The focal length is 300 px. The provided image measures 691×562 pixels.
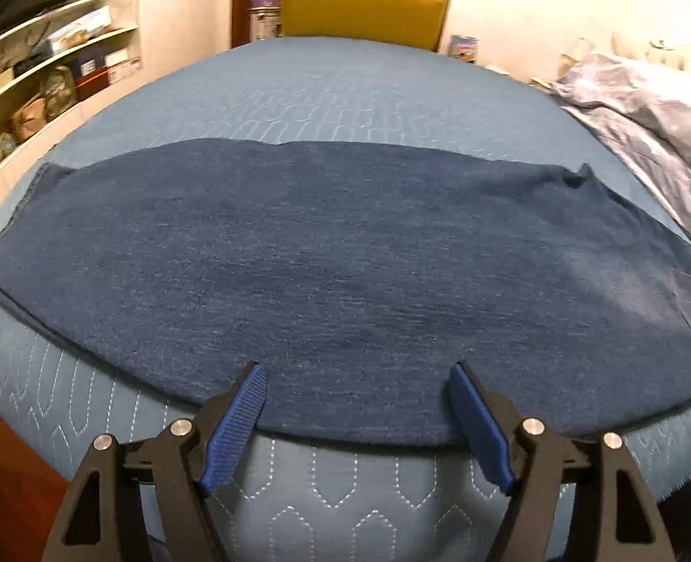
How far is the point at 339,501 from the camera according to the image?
10.0 centimetres

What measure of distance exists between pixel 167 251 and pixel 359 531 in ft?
0.569

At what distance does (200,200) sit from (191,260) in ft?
0.176

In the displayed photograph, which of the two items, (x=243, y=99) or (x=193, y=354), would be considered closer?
(x=193, y=354)

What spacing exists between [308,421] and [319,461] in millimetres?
21

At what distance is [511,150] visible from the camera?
13.54 inches

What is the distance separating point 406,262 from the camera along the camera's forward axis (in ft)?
0.521

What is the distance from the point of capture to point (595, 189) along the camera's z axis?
25.0 centimetres

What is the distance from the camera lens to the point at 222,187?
7.43 inches

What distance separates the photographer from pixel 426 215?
0.612ft

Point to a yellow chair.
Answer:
(364,3)

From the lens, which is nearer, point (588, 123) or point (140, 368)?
point (140, 368)

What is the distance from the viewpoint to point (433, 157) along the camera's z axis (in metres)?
0.240

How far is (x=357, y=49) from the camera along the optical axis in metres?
0.813

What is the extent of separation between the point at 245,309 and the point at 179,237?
7.0cm

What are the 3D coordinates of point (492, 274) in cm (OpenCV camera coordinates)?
(8.4, -0.4, 15.9)

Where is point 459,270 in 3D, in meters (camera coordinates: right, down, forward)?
(0.063, -0.006, 0.159)

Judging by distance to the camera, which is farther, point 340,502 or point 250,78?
point 250,78
